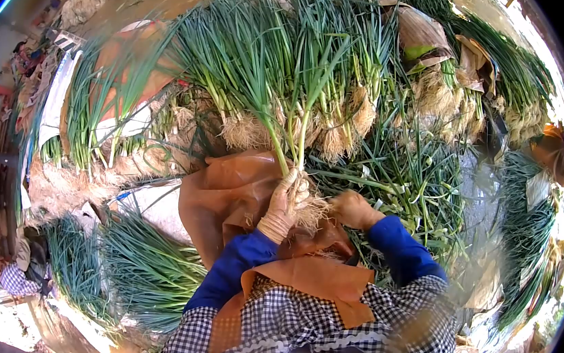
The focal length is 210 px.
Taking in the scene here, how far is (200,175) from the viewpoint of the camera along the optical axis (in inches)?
22.47

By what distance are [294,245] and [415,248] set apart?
0.286 metres

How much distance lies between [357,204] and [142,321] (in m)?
1.299

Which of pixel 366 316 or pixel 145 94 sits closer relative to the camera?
pixel 366 316

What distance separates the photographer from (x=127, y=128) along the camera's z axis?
59.9cm

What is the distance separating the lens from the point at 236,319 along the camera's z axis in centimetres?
23.8

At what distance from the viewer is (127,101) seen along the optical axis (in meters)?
0.564

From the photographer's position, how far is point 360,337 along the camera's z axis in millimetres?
147

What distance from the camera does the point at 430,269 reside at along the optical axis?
32.9cm

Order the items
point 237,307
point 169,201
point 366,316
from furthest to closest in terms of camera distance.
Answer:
point 169,201 > point 237,307 > point 366,316

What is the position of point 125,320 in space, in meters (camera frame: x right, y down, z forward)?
(-1.033, 0.955, 0.851)

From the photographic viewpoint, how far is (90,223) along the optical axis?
0.918 meters

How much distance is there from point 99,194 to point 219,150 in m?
0.523

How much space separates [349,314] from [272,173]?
339 mm

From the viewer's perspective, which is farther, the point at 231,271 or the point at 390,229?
the point at 390,229

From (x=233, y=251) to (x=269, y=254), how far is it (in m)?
0.076

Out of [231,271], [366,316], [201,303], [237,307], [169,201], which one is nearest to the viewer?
[366,316]

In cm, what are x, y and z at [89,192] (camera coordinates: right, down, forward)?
(-73.0, 4.7, 54.1)

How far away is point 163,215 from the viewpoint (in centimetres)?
85.6

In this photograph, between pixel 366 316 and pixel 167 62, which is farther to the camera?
pixel 167 62

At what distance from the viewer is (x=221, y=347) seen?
190 millimetres

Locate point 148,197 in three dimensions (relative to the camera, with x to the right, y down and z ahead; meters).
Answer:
(-0.639, 0.095, 0.857)

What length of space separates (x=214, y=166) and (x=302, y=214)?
0.795 ft
